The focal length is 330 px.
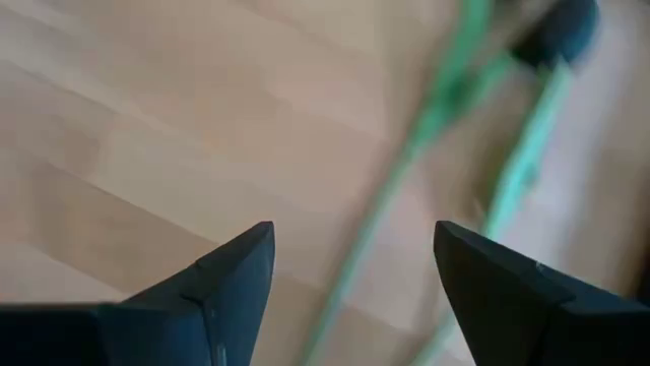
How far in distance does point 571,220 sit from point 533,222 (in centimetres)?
2.1

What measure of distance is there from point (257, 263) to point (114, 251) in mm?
160

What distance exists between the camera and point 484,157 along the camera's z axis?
0.636 ft

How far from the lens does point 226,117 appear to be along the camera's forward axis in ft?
0.673

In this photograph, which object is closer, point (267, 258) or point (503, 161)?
point (267, 258)

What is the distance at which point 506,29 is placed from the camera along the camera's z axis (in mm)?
203

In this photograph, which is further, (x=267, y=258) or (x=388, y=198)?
(x=388, y=198)

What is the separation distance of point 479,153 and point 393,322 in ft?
0.364

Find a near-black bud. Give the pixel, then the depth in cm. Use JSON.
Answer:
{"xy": [566, 24], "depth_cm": 18.9}

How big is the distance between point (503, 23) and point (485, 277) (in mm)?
188

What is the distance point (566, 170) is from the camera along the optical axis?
0.623ft

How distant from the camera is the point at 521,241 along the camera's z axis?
18.6cm

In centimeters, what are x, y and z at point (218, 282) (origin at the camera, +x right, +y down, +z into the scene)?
(-2.1, 2.0, 6.5)

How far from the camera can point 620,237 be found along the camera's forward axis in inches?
7.23

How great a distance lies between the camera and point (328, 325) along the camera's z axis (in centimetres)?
18.7

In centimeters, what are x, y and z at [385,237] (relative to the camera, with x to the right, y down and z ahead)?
(3.6, 3.3, 19.1)

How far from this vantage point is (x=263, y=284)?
9.1cm
